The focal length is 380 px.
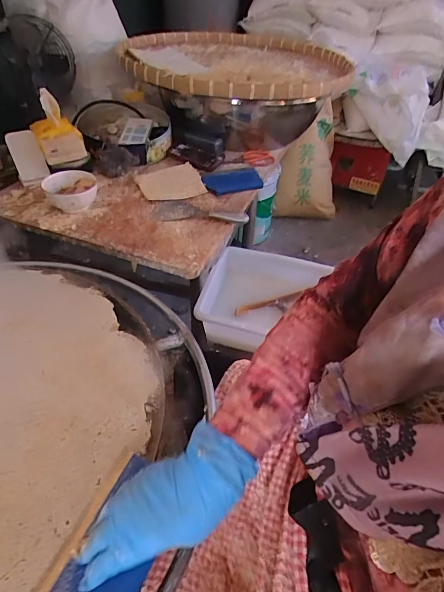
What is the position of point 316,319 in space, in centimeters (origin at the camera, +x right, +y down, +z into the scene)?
(9.7, 2.4, 39.2)

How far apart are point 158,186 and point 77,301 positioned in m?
0.424

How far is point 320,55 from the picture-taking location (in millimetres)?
1210

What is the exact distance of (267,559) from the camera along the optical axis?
1.441 ft

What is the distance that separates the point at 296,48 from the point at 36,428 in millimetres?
1377

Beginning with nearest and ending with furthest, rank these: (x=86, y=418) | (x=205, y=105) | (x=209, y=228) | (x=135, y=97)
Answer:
1. (x=86, y=418)
2. (x=209, y=228)
3. (x=205, y=105)
4. (x=135, y=97)

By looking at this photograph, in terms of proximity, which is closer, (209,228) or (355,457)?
(355,457)

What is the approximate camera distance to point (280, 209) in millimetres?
1761

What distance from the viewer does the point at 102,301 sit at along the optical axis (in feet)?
2.130

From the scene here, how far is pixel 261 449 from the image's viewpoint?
1.148 feet

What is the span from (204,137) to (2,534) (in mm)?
994

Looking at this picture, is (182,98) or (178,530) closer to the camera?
(178,530)

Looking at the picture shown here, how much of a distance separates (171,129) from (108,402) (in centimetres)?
79.5

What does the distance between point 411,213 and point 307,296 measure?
13.9cm

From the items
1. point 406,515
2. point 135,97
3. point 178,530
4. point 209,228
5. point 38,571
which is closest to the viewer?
point 406,515

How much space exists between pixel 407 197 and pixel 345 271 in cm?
192.0

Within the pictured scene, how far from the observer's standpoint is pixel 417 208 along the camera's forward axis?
299 mm

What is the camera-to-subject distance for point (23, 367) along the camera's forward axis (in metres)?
0.549

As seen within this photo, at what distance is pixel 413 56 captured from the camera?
158.6cm

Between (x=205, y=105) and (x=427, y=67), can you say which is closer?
(x=205, y=105)

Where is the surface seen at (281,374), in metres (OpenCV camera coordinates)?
(0.059, 0.077, 0.375)

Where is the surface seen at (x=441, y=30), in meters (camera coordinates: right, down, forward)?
(0.912, -1.107, 1.564)

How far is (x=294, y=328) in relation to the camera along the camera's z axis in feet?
1.306
